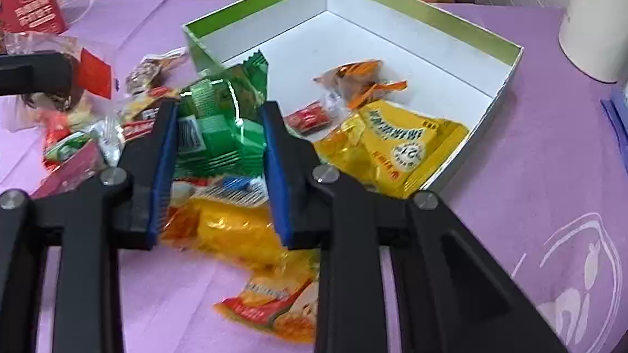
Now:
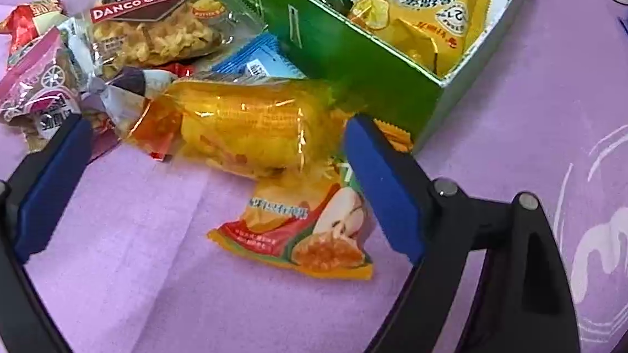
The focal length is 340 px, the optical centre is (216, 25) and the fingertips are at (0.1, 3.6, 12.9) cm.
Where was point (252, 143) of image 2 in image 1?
[250, 248]
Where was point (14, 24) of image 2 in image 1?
[48, 120]
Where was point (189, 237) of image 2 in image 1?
[200, 308]
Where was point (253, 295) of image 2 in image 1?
[245, 349]
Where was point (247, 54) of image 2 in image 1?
[252, 168]
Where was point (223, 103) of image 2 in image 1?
[230, 219]
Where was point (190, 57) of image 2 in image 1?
[206, 172]
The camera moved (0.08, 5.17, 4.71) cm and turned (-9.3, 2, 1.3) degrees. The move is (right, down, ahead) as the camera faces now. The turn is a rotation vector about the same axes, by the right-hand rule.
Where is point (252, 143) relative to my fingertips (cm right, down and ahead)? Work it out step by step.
Same point in image 1: (250, 248)
Lens distortion: too large to triangulate
Depth ≈ 14.2 cm
Right of the camera ≈ 1.5 cm
Down from the camera ≈ 5.2 cm
Offset = (right, down, depth) − fingertips = (1.5, 5.2, 14.2) − (0.1, 3.6, 12.9) = (1.4, 1.6, 1.3) cm
Between the fingers? no
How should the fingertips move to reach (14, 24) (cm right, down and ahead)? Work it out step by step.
Same point in image 1: (48, 120)
Lens distortion: too large to triangulate
Depth ≈ 27.2 cm
Right of the camera ≈ -18.6 cm
Down from the camera ≈ -0.1 cm
Offset = (right, down, depth) − fingertips = (-18.6, -0.1, 27.2) − (0.1, 3.6, 12.9) = (-18.7, -3.7, 14.3) cm
Between the fingers? no
